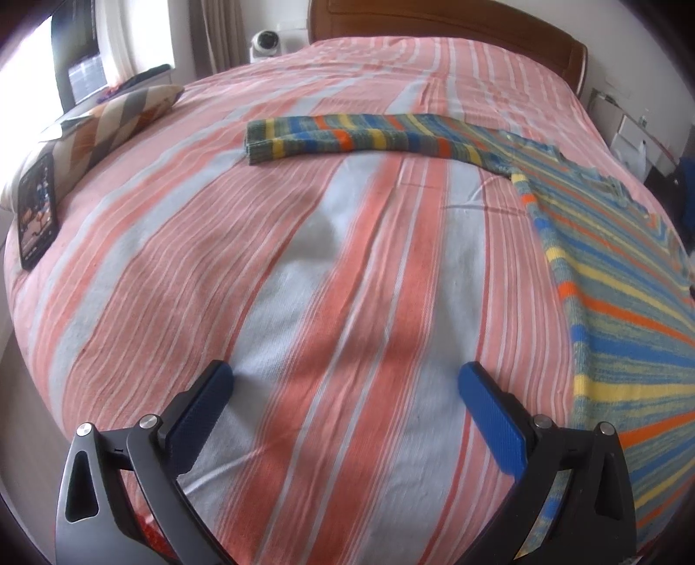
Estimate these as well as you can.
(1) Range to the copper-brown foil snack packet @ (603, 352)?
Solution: I don't see the copper-brown foil snack packet anywhere in the frame.
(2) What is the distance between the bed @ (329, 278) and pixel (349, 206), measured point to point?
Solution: ~2.1 inches
